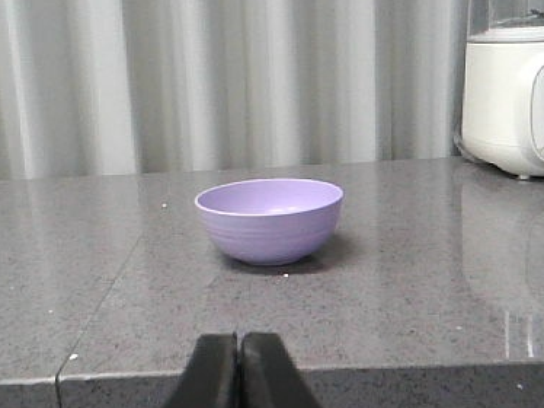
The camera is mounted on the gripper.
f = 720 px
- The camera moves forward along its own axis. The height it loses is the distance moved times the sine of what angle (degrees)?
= 15
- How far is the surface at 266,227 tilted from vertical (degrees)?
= 15
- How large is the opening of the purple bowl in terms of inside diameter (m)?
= 0.13
